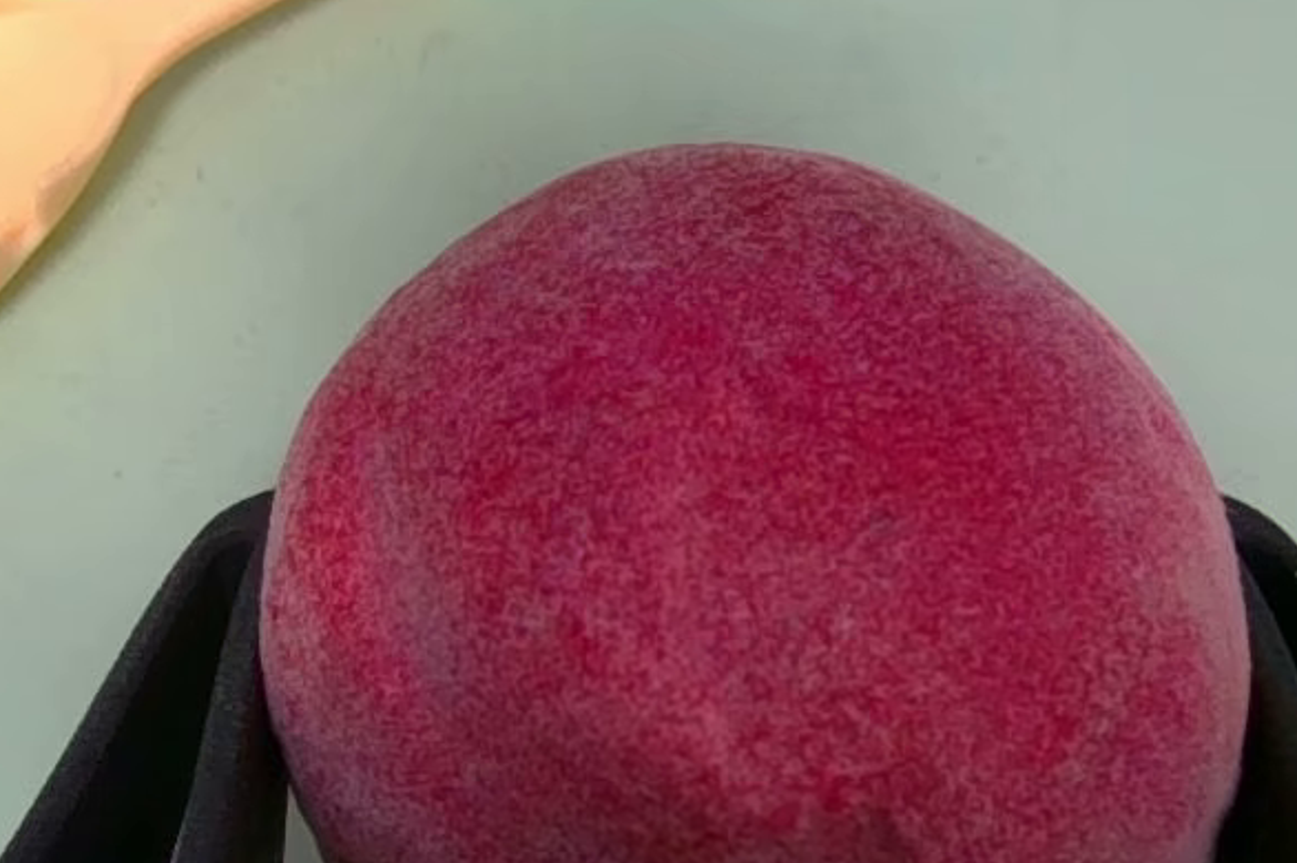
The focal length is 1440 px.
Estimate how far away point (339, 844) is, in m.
0.09
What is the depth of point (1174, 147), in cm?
17.3
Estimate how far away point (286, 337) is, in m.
0.16
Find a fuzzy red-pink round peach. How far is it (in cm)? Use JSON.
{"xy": [758, 611], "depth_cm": 8.0}
